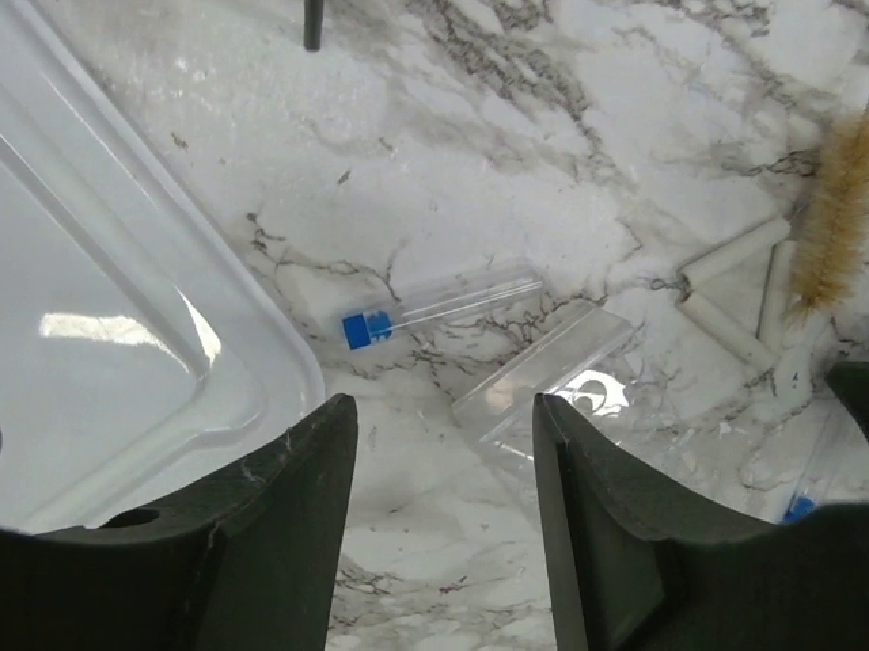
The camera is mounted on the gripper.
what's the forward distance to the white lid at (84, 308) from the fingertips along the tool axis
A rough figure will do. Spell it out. five centimetres
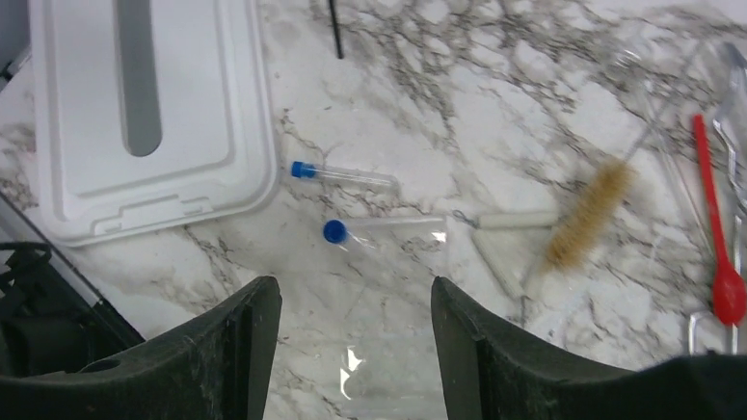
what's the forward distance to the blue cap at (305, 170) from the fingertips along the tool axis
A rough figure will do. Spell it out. sixteen centimetres
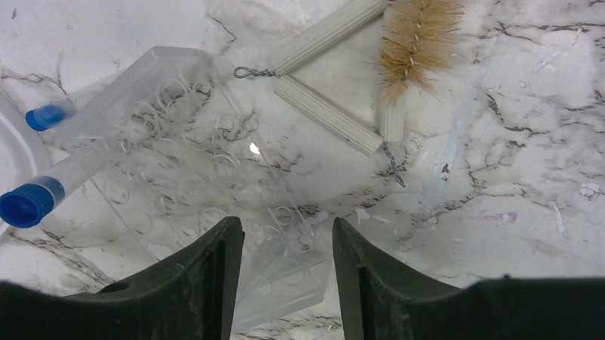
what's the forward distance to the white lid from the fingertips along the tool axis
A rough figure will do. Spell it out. five centimetres
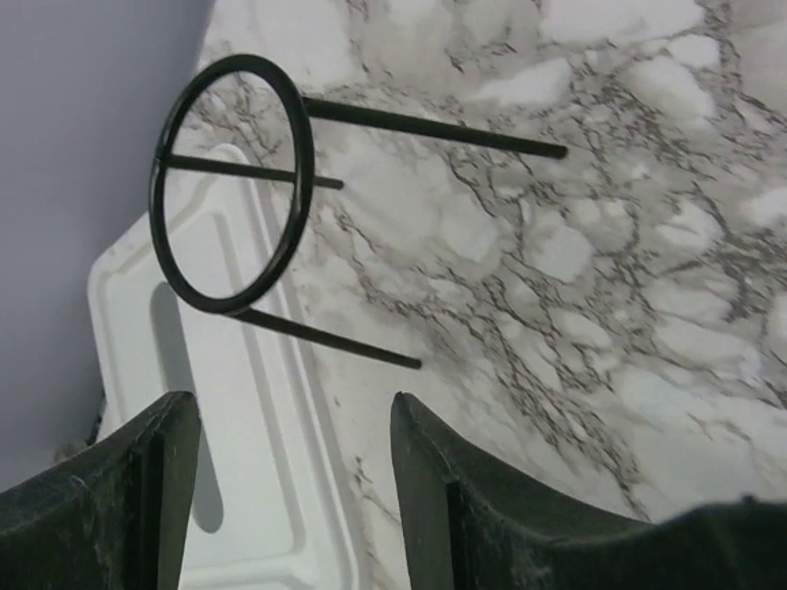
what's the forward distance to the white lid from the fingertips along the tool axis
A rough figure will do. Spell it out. three centimetres
